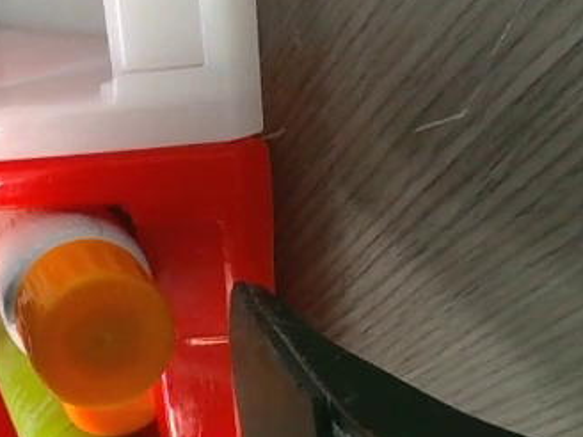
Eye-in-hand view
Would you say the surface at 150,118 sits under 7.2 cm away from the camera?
No.
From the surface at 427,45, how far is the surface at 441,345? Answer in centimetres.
6.3
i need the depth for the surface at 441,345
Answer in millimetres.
174
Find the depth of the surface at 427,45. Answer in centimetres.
15.4
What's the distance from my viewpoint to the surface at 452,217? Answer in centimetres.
16.2
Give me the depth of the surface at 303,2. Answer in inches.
6.8
